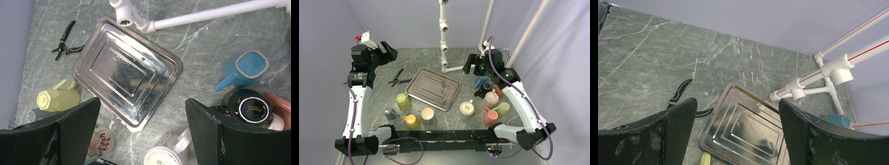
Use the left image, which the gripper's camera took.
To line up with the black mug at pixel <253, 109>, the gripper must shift right.
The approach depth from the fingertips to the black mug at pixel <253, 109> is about 54 mm.
